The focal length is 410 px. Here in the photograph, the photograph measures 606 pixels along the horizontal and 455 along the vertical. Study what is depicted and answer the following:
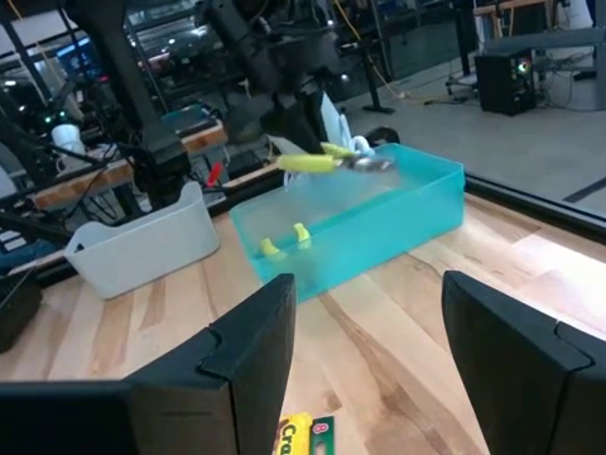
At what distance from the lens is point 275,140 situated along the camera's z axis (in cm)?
50.1

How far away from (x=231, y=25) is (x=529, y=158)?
8.264ft

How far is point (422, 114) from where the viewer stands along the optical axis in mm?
4100

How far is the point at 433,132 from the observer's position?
3.520m

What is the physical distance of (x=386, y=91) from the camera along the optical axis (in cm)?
467.4

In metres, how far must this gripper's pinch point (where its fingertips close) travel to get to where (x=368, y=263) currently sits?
0.333

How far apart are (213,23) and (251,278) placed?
292 millimetres

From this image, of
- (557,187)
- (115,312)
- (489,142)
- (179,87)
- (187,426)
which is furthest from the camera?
(179,87)

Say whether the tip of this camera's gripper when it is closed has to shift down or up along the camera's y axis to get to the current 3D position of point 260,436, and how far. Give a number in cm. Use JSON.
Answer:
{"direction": "down", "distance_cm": 2.0}

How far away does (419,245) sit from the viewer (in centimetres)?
45.0

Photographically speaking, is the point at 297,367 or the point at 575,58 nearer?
the point at 297,367

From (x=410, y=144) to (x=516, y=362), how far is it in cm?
351.9

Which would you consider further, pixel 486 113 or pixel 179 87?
pixel 179 87

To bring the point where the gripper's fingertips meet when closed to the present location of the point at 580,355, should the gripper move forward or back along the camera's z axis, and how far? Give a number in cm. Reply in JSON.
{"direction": "back", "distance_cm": 4.6}

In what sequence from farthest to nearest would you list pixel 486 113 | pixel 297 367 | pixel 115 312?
pixel 486 113 → pixel 115 312 → pixel 297 367

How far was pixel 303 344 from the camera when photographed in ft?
1.229

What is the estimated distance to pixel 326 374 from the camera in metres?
0.332

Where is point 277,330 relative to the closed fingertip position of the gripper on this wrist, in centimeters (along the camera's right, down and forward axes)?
(-2.5, 0.3, -2.4)

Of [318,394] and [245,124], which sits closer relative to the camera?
[318,394]

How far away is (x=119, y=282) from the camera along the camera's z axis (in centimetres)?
58.7

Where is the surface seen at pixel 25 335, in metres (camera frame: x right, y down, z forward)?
(-0.372, 0.146, 0.585)

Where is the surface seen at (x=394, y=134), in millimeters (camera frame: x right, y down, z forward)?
(176, -178, 780)

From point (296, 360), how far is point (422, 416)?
12.4 centimetres

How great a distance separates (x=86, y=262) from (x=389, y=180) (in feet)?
1.407

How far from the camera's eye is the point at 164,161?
696mm

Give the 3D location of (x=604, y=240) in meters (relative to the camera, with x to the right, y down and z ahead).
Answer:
(0.273, 0.012, 0.350)

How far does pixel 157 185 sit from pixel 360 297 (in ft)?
1.466
